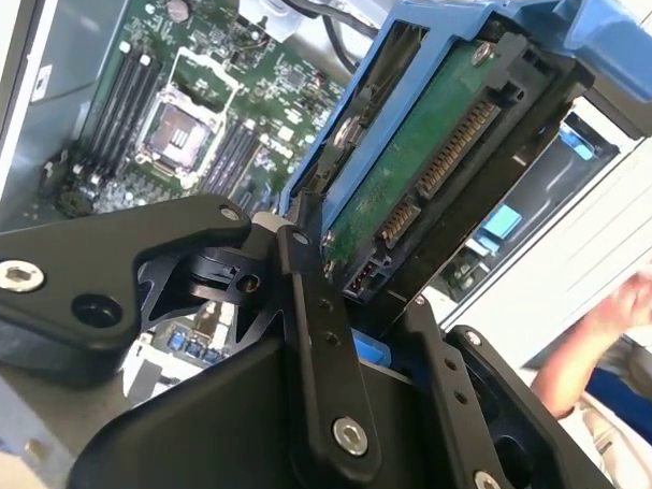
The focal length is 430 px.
- Say the depth of the spot at pixel (322, 371). Answer in a sentence.
- The range from the camera to the spot at pixel (322, 371) is 75 millimeters.
- How far is the spot at pixel (556, 371) located from the spot at pixel (3, 367)? Answer in a sentence.
- Measured point to point, the spot at pixel (556, 371) and the spot at pixel (3, 367) are 959 millimeters apart.
- Which has the lower depth value, the spot at pixel (556, 371) or the spot at pixel (235, 87)? Answer in a sentence.
- Comparing the spot at pixel (556, 371) and the spot at pixel (235, 87), the smaller distance from the camera belongs to the spot at pixel (235, 87).
- Please compare the spot at pixel (611, 195) and the spot at pixel (151, 414) and say which is nearer to the camera. Answer in a sentence.
- In the comparison between the spot at pixel (611, 195) and the spot at pixel (151, 414), the closer to the camera is the spot at pixel (151, 414).
- What's the distance from my viewpoint to the spot at pixel (3, 367)? Answer in a sentence.
- In camera coordinates, the spot at pixel (3, 367) has a depth of 62 millimeters.
- What is the distance between the camera and the spot at pixel (493, 178)? Answer in a sentence.
- Judging by eye, the spot at pixel (493, 178) is 98 millimeters from the camera.
